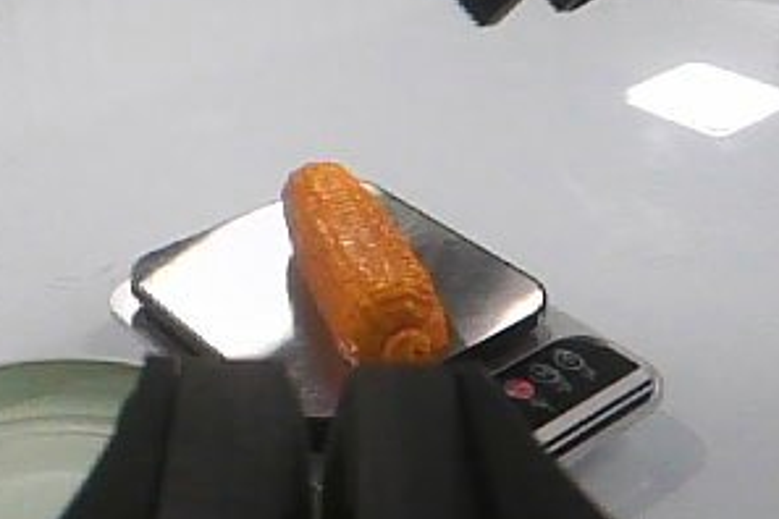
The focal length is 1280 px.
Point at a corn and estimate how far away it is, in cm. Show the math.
Location: (360, 268)
Edge pixels: (309, 292), (408, 243)
Apparent span = √((408 - 309)² + (292 - 243)²) = 110 px
Physical span ≈ 4.3 cm
Distance from the camera = focal length × physical span / apparent span = 1280 × 4.3 / 110 = 50.0 cm
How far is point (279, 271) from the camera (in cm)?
55.4
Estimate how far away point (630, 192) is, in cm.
68.7
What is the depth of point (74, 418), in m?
0.511
